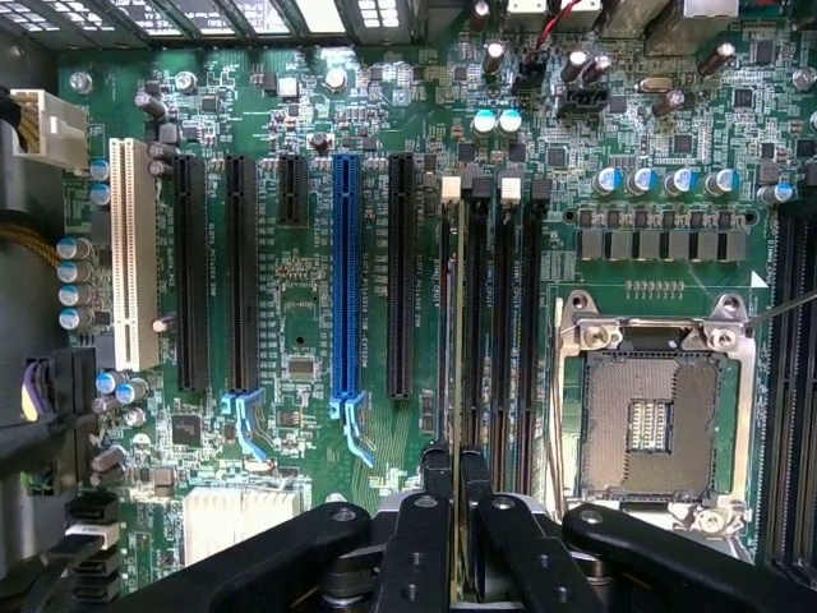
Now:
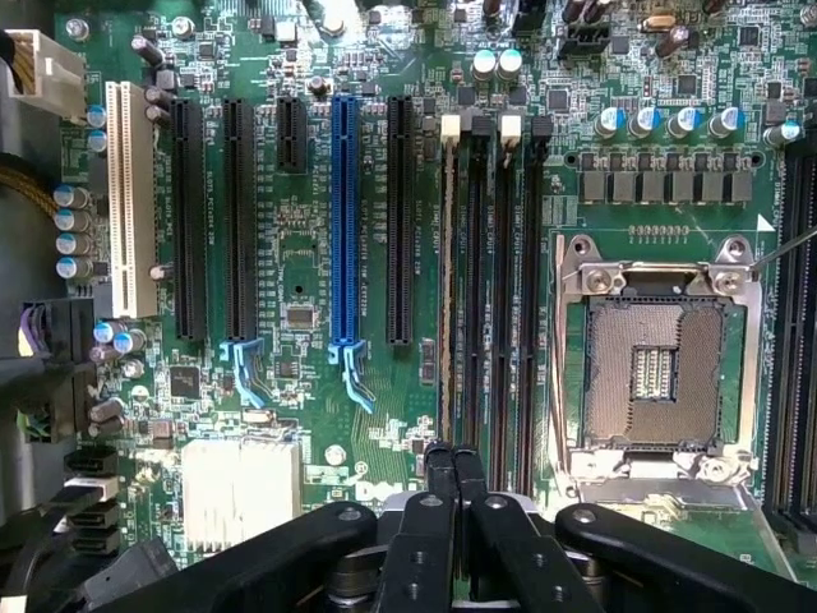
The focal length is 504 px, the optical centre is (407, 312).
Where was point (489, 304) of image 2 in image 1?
[488, 357]
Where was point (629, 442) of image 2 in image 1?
[625, 493]
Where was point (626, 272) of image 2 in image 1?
[622, 327]
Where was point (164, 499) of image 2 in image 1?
[165, 546]
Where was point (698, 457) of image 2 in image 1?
[693, 508]
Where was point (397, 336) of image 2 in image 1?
[398, 389]
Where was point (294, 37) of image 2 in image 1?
[296, 93]
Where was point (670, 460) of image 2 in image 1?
[666, 510]
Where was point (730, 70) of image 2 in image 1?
[725, 131]
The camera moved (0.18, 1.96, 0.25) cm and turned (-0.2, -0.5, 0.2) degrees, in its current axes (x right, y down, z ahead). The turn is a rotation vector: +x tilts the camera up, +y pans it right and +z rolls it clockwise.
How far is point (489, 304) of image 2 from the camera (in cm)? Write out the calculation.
In image 1: (488, 357)
Lens distortion: small
Corrected for the turn = (488, 357) rotated by (0.2, 0.5, -0.2) degrees = (493, 355)
Parallax in y = 355 - 304 = 51 px
Pixels from centre = 355 - 312 = 43 px
Depth = (focal length * move down - pixels from centre * move ahead) / parallax = (504 * 1.96 - 43 * 0.25) / 51 = (987.84 - 10.75) / 51 = 977.09 / 51 = 19.2 cm
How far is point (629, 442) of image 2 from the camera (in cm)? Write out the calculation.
In image 1: (625, 493)
Lens distortion: small
Corrected for the turn = (625, 493) rotated by (0.2, 0.5, -0.2) degrees = (631, 491)
Parallax in y = 491 - 442 = 49 px
Pixels from centre = 491 - 312 = 179 px
Depth = (focal length * move down - pixels from centre * move ahead) / parallax = (504 * 1.96 - 179 * 0.25) / 49 = (987.84 - 44.75) / 49 = 943.09 / 49 = 19.2 cm
